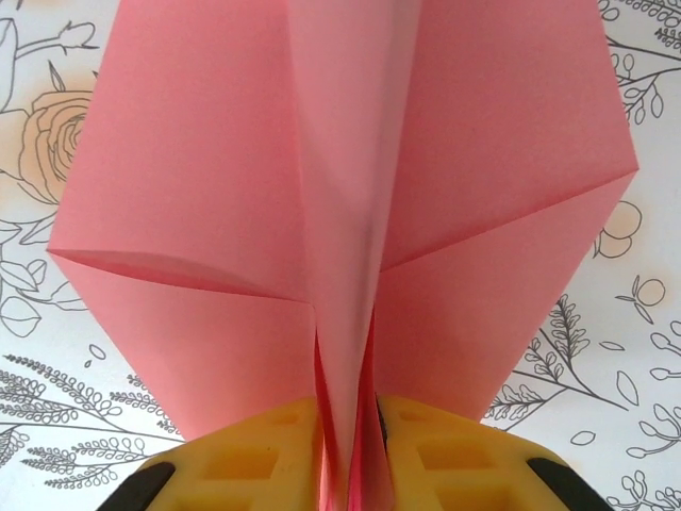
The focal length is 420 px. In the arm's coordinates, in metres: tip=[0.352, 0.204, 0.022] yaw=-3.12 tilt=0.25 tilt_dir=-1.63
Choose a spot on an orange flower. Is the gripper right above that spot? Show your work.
Orange flower: at (53, 127)
Going straight down, the gripper lands at: (348, 413)
Error right in the image ~ -0.062 m
Error up in the image ~ 0.063 m
Image right, in the arm's axes = (cos(yaw), sin(yaw)) = (cos(-3.12), sin(-3.12)) = (-1.000, -0.022)
Image up, in the arm's axes = (-sin(yaw), cos(yaw)) = (0.022, -1.000)
Move = error right * image right + error up * image up = -0.062 * (-1.000, -0.022) + 0.063 * (0.022, -1.000) = (0.063, -0.062) m
Goal = tip + move = (0.352, 0.204) + (0.063, -0.062) = (0.415, 0.142) m
Length of the move = sqrt(0.063**2 + (-0.062)**2) = 0.088 m
Lined up (within 0.02 m)? 0.088 >= 0.02, so no
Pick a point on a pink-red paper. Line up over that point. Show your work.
Pink-red paper: at (299, 169)
Going straight down, the gripper lands at: (348, 413)
Error right in the image ~ -0.009 m
Error up in the image ~ 0.053 m
Image right, in the arm's axes = (cos(yaw), sin(yaw)) = (cos(-3.12), sin(-3.12)) = (-1.000, -0.022)
Image up, in the arm's axes = (-sin(yaw), cos(yaw)) = (0.022, -1.000)
Move = error right * image right + error up * image up = -0.009 * (-1.000, -0.022) + 0.053 * (0.022, -1.000) = (0.010, -0.053) m
Goal = tip + move = (0.352, 0.204) + (0.010, -0.053) = (0.362, 0.151) m
Length of the move = sqrt(0.010**2 + (-0.053)**2) = 0.054 m
Already lined up (within 0.02 m)? 0.054 >= 0.02, so no
